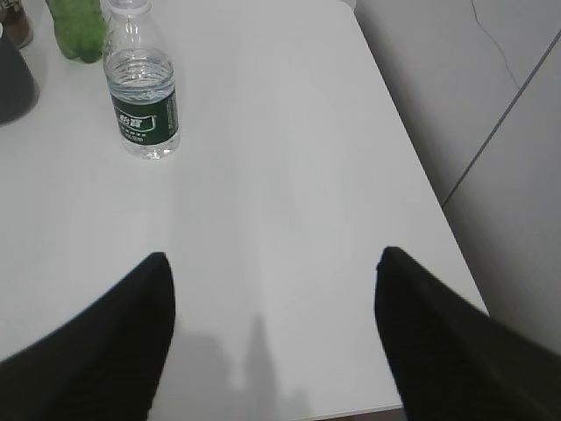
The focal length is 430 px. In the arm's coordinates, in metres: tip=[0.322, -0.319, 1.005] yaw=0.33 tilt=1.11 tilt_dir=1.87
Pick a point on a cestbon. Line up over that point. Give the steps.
Cestbon: at (142, 92)
Going straight down, the gripper lands: below the picture
Error right in the picture ≈ -0.109 m
Error up in the picture ≈ 0.263 m
Picture right, in the arm's axes = (cos(yaw), sin(yaw)) = (cos(0.33), sin(0.33)) = (0.946, 0.324)
Picture up, in the arm's axes = (-sin(yaw), cos(yaw)) = (-0.324, 0.946)
Move = error right × picture right + error up × picture up = -0.109 × (0.946, 0.324) + 0.263 × (-0.324, 0.946) = (-0.188, 0.213) m
Target = tip + move = (0.322, -0.319) + (-0.188, 0.213) = (0.134, -0.106) m
Distance to move = √((-0.188)² + 0.213²) = 0.284 m
Already lined up (within 0.02 m)? 0.284 ≥ 0.02, so no
